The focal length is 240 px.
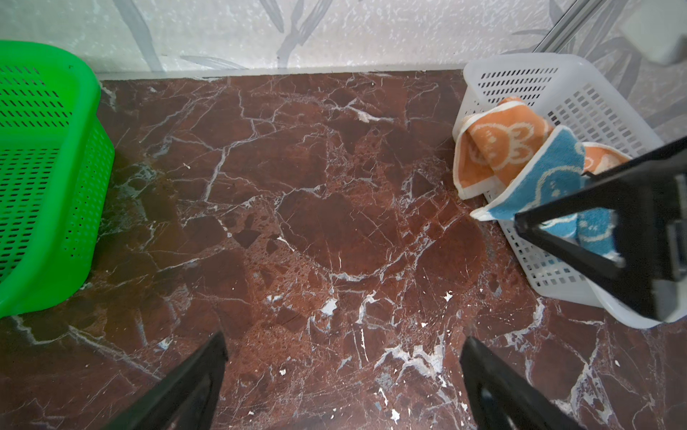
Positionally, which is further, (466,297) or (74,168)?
(466,297)

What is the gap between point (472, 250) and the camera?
13.81 inches

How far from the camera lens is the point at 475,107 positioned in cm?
34.2

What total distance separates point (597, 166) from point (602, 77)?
0.540 feet

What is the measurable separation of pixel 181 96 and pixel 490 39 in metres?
0.619

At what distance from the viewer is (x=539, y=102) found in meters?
0.449

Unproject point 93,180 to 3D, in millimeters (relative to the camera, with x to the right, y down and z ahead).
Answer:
(-266, -34, 258)

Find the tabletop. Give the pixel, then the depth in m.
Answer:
(335, 186), 0.353 m

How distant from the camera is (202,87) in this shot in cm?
38.1

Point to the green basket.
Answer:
(48,52)

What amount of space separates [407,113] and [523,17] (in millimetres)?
341

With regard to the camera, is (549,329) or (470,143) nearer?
(470,143)

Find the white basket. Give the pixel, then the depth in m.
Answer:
[521,61], 0.376 m

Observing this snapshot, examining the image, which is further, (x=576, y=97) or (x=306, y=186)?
(x=576, y=97)

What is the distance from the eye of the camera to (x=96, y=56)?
1.194ft

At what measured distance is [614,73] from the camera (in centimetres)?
48.0

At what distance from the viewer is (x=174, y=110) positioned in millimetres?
356

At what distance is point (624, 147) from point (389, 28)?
423mm

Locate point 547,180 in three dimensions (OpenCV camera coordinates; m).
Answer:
(0.184, -0.028, 0.216)

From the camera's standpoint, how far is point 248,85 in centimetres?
39.9
